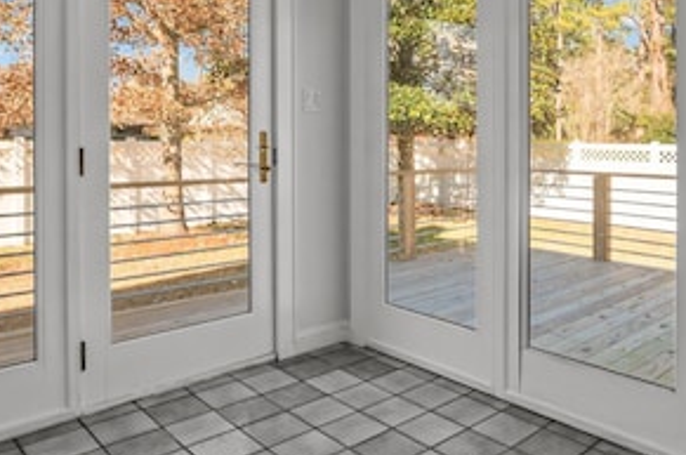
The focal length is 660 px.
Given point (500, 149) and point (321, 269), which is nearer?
point (500, 149)

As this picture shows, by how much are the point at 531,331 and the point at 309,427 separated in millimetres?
1020

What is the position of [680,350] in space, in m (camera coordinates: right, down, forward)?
(1.24, 0.45, 2.34)

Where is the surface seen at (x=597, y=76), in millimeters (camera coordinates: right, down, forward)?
(1055, -619, 2537)

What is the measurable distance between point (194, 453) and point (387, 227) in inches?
56.5

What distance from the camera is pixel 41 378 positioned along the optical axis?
3088 millimetres

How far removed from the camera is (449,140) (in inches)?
129

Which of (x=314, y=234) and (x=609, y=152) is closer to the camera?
(x=609, y=152)

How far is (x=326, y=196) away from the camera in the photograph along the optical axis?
12.5ft

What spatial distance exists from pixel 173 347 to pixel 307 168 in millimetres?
1093

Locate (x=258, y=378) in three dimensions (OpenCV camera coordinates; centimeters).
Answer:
(-38, 71, 352)

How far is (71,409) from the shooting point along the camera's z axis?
3.17 meters

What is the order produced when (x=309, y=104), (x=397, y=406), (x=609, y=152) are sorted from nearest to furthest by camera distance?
(x=609, y=152) < (x=397, y=406) < (x=309, y=104)

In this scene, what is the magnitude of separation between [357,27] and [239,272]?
4.75 feet

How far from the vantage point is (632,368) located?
2.55 m

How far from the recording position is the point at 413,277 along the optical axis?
356cm

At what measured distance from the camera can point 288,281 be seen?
12.2 feet

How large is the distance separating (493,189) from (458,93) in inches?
21.1

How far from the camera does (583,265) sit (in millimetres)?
2718

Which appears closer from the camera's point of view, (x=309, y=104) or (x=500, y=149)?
(x=500, y=149)

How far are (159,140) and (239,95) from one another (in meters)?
0.45

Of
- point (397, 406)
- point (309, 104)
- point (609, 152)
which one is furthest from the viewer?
point (309, 104)

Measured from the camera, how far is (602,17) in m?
2.48
